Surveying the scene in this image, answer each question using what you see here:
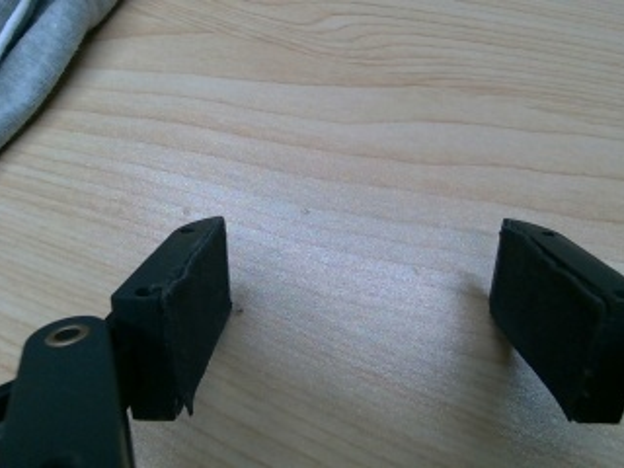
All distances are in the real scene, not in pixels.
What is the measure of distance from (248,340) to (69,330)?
0.04m

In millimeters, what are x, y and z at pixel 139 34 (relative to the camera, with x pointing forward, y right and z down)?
(156, -63, -73)

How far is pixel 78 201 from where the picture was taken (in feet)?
0.40

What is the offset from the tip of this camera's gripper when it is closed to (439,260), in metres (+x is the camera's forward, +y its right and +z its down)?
(-0.002, 0.021, 0.000)

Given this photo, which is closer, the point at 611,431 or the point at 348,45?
the point at 611,431

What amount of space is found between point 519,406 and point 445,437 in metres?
0.02

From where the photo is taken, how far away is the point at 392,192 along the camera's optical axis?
12.0cm

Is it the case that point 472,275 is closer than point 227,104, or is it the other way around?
point 472,275

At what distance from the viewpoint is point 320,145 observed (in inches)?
5.09

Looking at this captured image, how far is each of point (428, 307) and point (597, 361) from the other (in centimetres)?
4.4

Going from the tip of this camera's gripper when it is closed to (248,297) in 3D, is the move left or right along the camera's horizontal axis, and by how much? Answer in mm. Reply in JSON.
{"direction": "left", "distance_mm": 29}

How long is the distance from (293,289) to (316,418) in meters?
0.03

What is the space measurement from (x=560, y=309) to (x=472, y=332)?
0.03 metres

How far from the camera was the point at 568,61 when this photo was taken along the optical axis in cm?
14.5

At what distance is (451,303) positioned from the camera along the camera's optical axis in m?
0.10

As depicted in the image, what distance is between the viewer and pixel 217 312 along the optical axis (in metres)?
0.09

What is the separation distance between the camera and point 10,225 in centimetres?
11.9

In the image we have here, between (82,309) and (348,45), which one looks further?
(348,45)

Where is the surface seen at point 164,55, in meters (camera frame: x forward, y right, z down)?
(0.150, -0.052, -0.063)

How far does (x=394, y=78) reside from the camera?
142mm

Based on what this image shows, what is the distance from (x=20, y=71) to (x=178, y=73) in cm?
4.8

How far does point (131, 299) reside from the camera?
6.4 cm

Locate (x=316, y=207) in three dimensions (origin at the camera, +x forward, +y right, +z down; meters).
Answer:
(0.119, 0.002, -0.007)

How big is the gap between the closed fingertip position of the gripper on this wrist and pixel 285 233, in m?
0.02

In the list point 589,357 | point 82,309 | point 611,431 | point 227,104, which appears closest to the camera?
point 589,357

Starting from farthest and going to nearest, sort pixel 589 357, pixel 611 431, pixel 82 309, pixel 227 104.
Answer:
pixel 227 104 > pixel 82 309 > pixel 611 431 > pixel 589 357

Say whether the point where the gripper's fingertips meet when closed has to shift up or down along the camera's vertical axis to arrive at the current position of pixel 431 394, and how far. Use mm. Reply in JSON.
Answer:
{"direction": "down", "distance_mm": 30}
